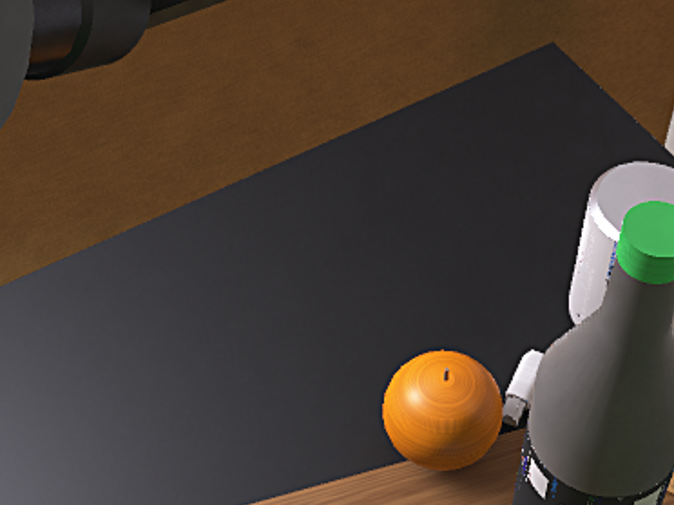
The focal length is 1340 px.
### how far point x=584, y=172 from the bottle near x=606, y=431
15.9 in.

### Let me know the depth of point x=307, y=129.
83.5 in.

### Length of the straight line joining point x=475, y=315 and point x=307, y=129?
49.9 in.

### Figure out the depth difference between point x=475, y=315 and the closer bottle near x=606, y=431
11.5 in.

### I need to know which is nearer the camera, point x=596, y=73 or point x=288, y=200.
Point x=288, y=200.

